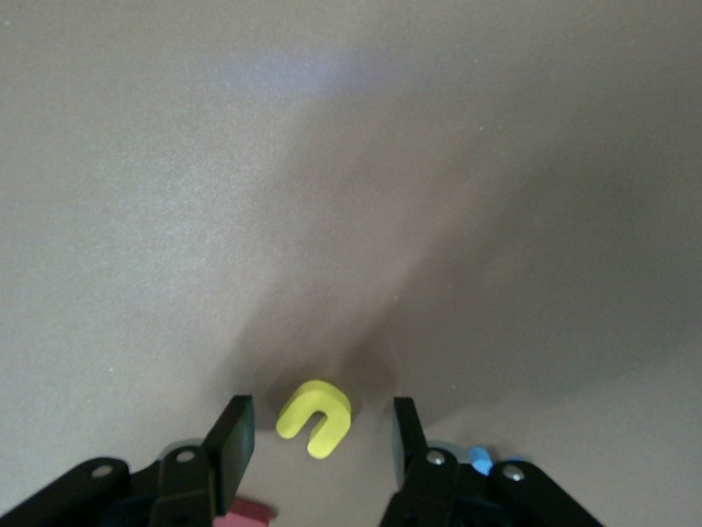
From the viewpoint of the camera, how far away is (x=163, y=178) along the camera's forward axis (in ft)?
0.475

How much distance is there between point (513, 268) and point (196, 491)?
11.8 centimetres

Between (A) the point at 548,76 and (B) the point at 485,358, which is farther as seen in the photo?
(B) the point at 485,358

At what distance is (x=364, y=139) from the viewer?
14.1cm

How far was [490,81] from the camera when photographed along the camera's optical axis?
13.7 cm

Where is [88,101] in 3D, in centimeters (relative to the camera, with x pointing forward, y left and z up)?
(14.0, 8.8, 5.4)

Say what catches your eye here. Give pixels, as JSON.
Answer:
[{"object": "dark red letter", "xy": [247, 514]}]

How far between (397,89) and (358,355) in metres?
0.094

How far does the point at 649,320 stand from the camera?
153 millimetres

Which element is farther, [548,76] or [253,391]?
[253,391]

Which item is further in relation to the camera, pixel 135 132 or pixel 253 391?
pixel 253 391

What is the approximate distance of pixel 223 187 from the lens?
145mm

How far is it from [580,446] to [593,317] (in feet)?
0.174

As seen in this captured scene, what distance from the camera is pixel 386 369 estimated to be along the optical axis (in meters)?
0.159

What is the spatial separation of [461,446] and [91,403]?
14.5cm

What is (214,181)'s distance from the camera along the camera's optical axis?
0.475 feet

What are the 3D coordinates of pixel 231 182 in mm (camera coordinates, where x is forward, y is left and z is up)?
(145, 42, 28)

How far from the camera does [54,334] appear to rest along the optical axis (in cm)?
15.8
